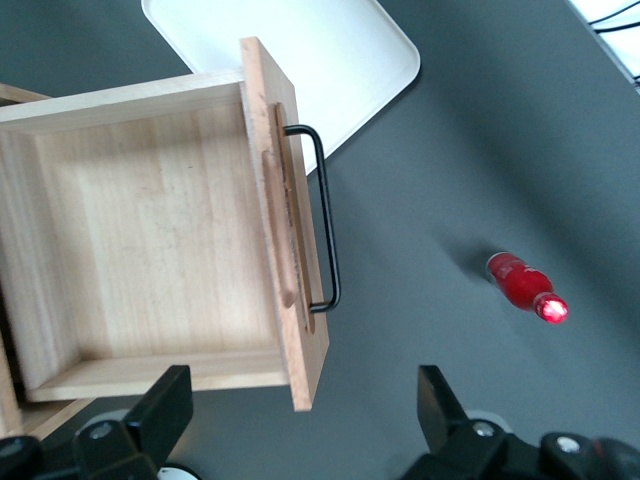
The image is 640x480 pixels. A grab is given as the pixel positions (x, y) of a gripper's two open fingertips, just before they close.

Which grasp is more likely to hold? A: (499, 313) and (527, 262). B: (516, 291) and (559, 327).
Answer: B

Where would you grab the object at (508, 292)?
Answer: [[523, 314], [553, 281]]

